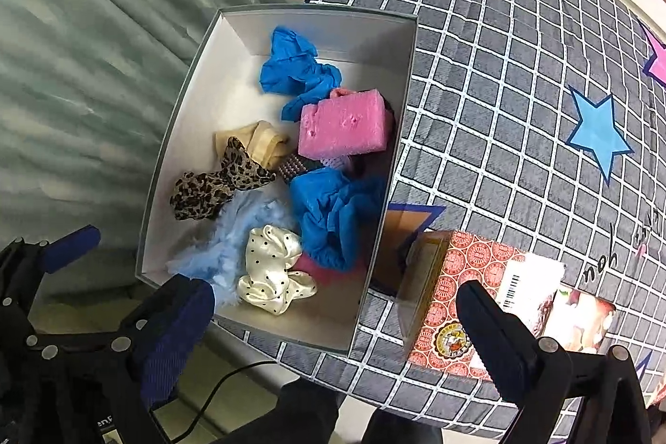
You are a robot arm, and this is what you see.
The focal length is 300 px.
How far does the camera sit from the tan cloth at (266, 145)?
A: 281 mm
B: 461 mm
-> A
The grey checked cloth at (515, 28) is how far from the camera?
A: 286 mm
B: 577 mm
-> A
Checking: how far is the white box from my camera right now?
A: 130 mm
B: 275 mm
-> B
